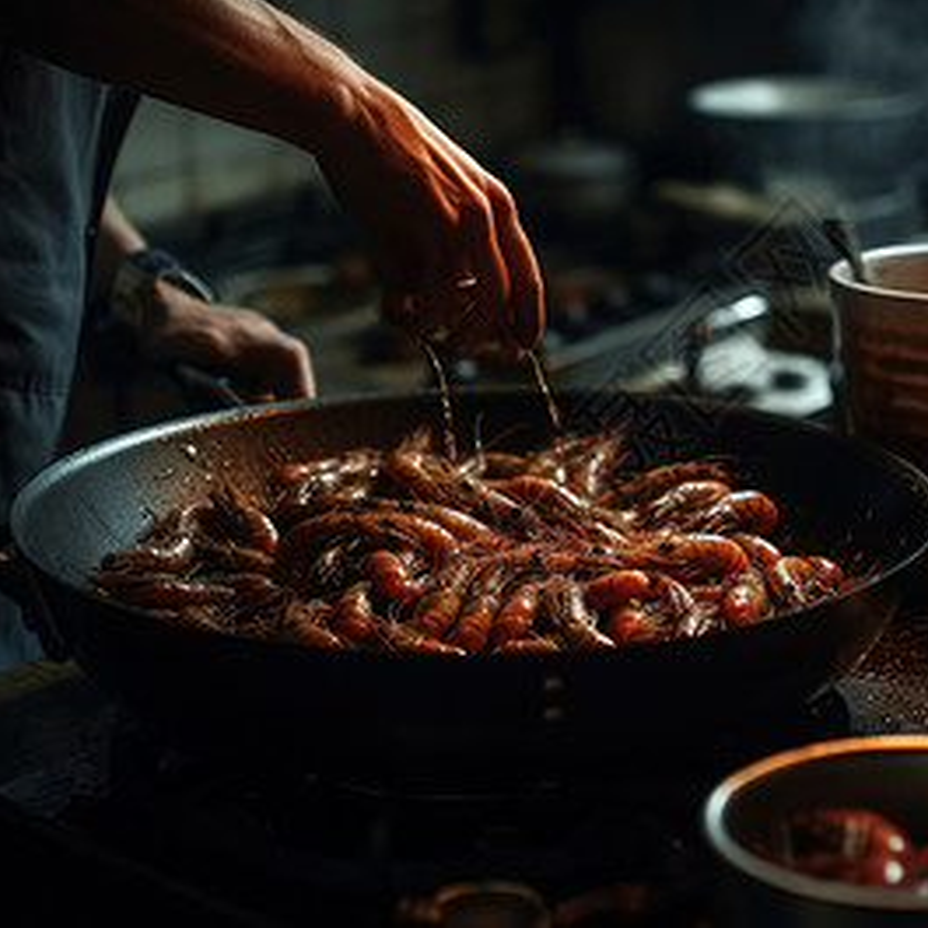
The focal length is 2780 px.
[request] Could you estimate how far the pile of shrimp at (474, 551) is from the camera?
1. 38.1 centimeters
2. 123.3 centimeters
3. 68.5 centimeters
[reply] 2
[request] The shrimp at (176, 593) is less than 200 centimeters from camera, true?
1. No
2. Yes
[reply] 2
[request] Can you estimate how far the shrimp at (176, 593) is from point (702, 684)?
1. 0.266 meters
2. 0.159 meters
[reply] 1
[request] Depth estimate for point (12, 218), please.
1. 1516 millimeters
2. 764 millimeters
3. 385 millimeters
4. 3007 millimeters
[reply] 1
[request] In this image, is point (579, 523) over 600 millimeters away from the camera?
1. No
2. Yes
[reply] 2
